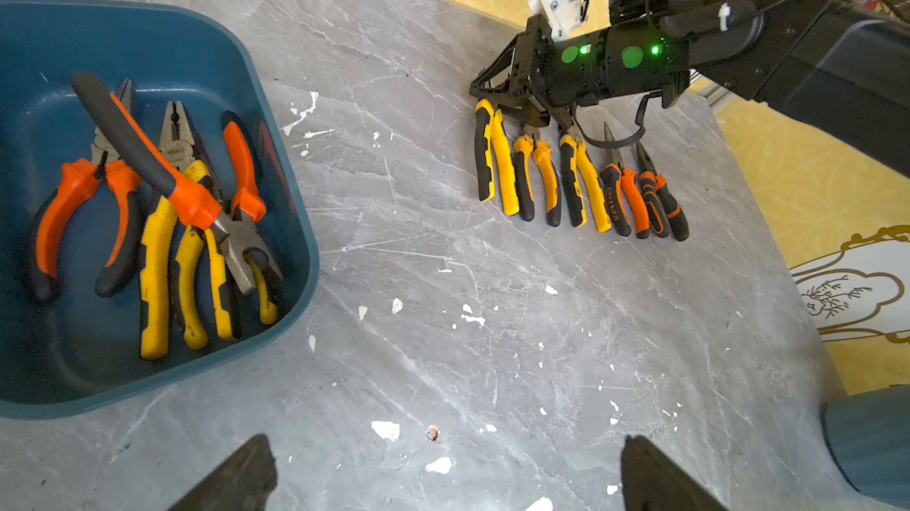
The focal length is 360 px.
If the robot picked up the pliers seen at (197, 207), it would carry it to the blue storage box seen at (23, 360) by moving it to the left in the frame.
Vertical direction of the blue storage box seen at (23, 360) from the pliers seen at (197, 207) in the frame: down
